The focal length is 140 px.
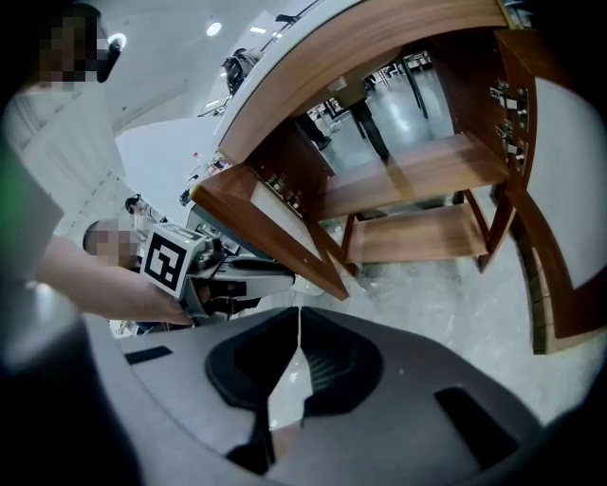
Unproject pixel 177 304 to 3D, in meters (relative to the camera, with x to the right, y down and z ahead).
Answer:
(-0.155, 0.079, 0.136)

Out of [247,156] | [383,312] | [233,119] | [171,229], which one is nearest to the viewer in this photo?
[171,229]

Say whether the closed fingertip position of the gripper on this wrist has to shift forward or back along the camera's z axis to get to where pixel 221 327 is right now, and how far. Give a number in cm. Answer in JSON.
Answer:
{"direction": "back", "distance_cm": 4.4}

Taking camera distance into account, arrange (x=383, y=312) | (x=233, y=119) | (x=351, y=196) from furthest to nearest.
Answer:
(x=383, y=312), (x=351, y=196), (x=233, y=119)

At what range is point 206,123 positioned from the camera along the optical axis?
2.970 metres

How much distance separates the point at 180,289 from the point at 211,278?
0.036m

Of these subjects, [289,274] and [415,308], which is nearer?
[289,274]

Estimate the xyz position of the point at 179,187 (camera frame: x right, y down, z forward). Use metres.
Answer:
(-2.717, -1.170, 2.488)

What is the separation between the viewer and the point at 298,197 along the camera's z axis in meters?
0.447

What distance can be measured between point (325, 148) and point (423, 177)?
4.430 feet

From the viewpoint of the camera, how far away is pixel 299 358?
61.5 centimetres

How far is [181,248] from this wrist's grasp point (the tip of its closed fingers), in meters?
0.128

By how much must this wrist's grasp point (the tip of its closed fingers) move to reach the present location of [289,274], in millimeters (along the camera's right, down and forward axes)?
(-11, -7, 83)

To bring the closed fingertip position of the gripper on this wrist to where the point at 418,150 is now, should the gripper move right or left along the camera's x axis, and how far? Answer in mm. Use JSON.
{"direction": "right", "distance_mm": 345}

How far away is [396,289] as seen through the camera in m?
0.537

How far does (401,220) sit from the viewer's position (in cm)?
54.7

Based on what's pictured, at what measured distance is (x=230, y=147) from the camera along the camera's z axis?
28.2 cm

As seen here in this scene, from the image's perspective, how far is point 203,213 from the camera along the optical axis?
0.731 meters

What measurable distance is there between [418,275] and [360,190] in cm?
44.9

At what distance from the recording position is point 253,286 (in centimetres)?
16.5

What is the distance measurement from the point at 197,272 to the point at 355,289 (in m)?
0.685

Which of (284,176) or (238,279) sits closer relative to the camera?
(238,279)

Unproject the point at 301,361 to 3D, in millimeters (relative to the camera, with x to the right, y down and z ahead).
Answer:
(-8, 612, 601)

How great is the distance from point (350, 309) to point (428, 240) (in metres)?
0.451

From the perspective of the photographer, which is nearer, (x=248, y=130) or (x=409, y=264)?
(x=248, y=130)

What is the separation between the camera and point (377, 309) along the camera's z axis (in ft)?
1.801

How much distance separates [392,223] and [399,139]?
599 millimetres
